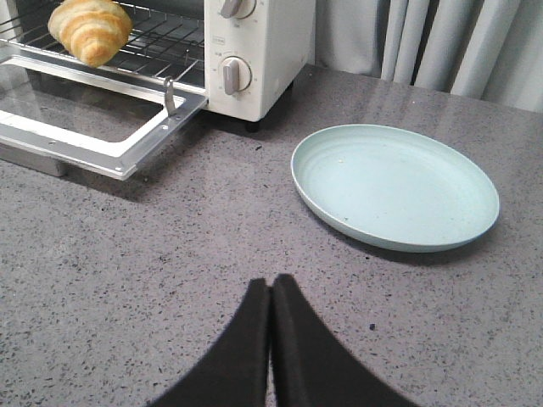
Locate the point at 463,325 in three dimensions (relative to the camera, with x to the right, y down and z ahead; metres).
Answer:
(0.139, 0.096, 0.307)

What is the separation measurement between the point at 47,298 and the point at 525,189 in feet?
1.55

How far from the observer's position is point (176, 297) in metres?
0.30

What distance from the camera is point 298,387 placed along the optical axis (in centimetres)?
6.5

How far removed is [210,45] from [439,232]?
0.29 m

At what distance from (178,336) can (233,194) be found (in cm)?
16.0

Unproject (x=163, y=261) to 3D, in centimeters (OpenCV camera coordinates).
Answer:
(-8.8, 5.3, 32.9)

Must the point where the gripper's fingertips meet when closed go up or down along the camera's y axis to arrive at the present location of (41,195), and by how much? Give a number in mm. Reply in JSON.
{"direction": "up", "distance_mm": 31}

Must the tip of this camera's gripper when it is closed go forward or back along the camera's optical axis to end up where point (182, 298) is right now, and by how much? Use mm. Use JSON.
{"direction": "forward", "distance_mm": 185}

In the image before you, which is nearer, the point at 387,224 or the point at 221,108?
the point at 387,224

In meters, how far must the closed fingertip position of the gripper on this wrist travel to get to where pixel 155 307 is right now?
0.20

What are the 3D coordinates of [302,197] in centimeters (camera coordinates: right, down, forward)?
(2.6, 0.3, 38.2)

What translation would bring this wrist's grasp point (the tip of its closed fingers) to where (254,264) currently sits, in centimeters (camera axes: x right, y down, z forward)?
(-1.7, 2.5, 21.8)

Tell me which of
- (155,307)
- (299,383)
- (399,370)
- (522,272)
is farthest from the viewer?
(522,272)

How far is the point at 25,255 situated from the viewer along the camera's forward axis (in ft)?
1.05

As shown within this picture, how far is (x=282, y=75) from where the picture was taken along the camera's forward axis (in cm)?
50.3

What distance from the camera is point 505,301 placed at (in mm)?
329

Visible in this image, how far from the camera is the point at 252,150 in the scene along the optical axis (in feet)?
1.55

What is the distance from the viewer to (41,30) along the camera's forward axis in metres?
0.55

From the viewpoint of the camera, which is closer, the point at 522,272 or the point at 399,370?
the point at 399,370

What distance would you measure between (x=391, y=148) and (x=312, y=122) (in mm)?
111

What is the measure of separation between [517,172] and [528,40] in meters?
0.26

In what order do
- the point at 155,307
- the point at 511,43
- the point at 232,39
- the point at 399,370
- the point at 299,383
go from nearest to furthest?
the point at 299,383 → the point at 399,370 → the point at 155,307 → the point at 232,39 → the point at 511,43

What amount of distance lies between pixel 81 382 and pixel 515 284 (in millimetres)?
330

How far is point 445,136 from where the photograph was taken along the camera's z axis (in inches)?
21.48

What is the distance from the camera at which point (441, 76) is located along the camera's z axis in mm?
672

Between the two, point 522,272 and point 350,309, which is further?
point 522,272
